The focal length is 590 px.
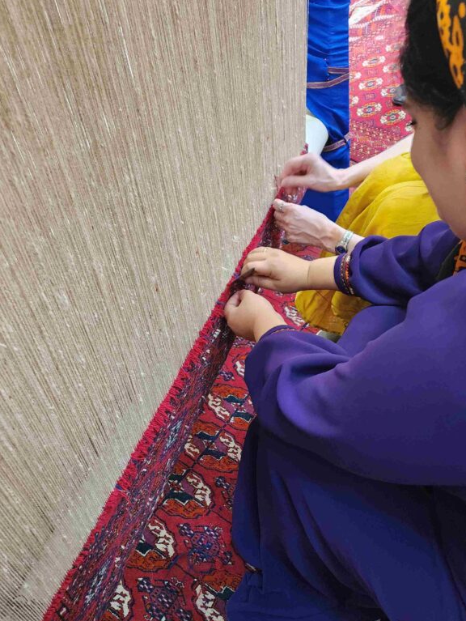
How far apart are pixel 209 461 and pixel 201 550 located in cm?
22

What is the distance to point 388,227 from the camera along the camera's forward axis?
3.95 feet

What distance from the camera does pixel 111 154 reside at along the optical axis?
0.55m

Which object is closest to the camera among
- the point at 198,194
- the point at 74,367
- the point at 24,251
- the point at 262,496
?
the point at 24,251

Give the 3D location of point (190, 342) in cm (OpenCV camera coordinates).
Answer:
(-6, 5, 90)

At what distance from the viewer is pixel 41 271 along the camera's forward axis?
1.67 ft

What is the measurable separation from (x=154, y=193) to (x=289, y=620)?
0.79 meters

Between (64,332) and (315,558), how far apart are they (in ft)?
2.11

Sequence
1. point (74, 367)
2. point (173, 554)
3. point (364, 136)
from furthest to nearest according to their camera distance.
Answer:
point (364, 136) > point (173, 554) > point (74, 367)

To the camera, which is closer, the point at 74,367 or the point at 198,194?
the point at 74,367

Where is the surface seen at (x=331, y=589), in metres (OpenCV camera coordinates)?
(0.17, 0.48, 1.01)

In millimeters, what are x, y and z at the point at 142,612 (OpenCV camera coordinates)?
(-179, 602, 1192)

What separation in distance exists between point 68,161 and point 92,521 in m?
0.46

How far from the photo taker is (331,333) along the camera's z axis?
4.74 feet

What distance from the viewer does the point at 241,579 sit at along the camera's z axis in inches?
46.9

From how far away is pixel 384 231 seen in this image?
1214 mm

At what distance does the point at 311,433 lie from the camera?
29.4 inches

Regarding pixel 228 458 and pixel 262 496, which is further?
pixel 228 458

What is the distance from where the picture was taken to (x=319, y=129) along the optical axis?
151 centimetres

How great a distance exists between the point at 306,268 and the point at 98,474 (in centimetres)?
56

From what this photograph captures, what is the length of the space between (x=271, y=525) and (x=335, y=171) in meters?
0.76

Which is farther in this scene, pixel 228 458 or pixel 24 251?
pixel 228 458

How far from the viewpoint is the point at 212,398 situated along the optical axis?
158 cm
